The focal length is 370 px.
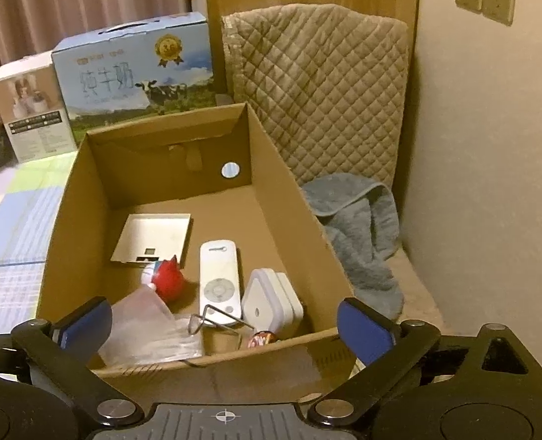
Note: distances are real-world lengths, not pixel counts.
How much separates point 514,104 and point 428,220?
0.424m

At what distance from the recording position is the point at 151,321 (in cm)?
30.5

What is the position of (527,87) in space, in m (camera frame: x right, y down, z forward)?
(0.462, -0.225, 0.515)

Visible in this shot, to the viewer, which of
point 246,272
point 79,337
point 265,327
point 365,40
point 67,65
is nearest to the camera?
point 79,337

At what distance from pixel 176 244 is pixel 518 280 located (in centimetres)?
63.9

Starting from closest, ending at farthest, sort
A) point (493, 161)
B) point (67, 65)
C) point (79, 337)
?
point (79, 337) → point (67, 65) → point (493, 161)

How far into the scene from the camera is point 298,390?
0.251 metres

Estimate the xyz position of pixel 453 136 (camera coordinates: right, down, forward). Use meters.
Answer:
(0.421, -0.184, 0.766)

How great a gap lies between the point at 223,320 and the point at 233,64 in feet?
1.736

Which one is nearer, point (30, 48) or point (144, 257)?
point (144, 257)

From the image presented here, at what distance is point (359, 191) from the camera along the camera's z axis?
0.853 metres

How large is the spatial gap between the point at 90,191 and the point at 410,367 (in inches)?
16.51

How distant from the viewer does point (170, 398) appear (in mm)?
214

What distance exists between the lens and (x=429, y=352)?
0.079 meters

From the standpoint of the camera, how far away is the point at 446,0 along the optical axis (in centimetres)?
64.6

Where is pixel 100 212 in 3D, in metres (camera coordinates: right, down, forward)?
(-0.213, -0.009, 0.435)

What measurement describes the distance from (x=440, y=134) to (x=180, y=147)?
63.8cm

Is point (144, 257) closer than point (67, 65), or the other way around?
point (144, 257)

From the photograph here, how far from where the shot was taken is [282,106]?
2.513ft

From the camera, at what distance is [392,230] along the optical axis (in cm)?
86.0

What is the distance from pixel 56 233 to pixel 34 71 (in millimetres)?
414

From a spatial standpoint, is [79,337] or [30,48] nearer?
[79,337]

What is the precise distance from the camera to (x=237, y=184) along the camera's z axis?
1.735 ft
